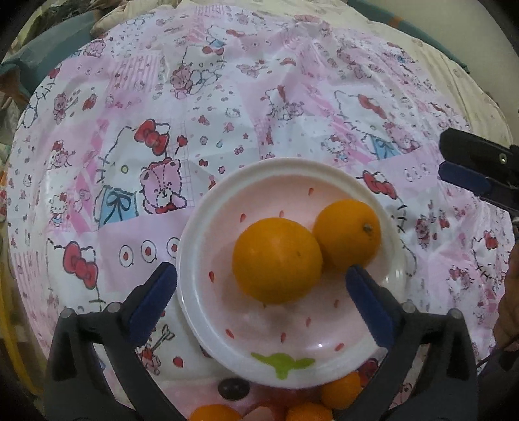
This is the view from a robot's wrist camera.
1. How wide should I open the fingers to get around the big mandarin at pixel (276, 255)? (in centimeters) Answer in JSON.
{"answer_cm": 6.1}
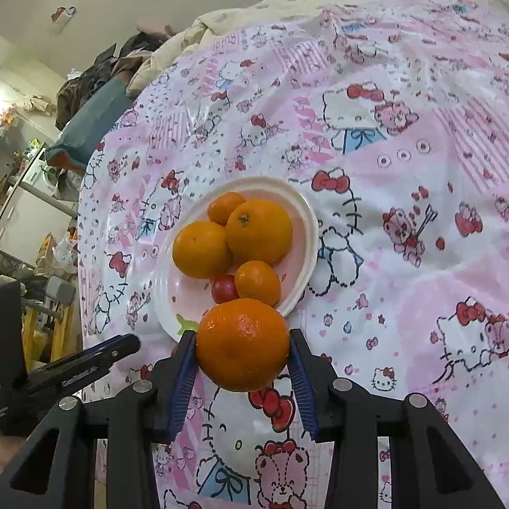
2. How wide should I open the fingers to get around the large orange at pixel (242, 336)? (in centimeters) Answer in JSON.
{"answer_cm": 4.0}
